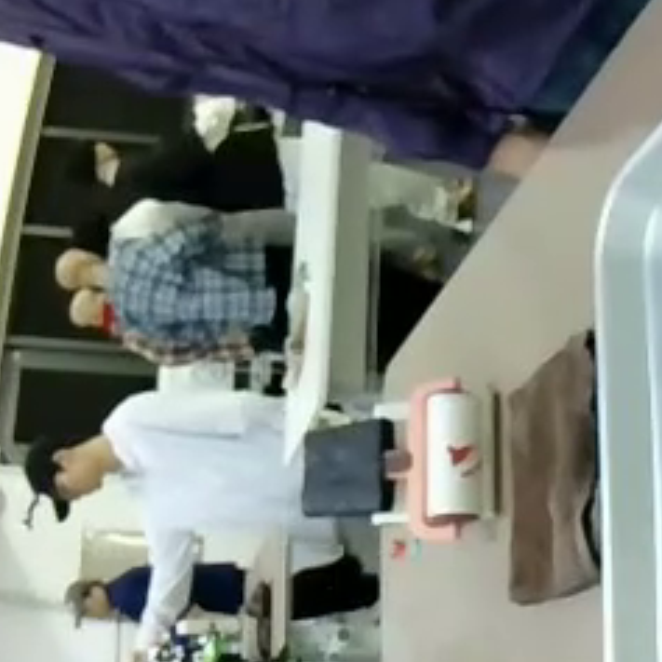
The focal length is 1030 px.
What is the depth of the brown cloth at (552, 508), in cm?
70.4
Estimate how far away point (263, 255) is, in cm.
424.7
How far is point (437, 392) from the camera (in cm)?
85.0
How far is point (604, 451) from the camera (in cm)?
56.5
